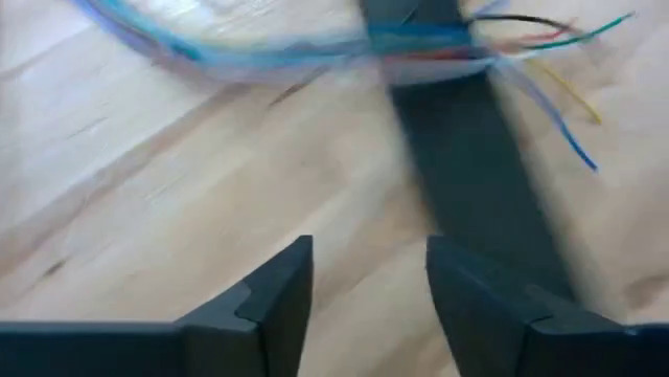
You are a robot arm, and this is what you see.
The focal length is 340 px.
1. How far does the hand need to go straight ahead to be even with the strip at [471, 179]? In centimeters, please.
7.5 cm
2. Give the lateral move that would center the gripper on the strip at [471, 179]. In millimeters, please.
61 mm right
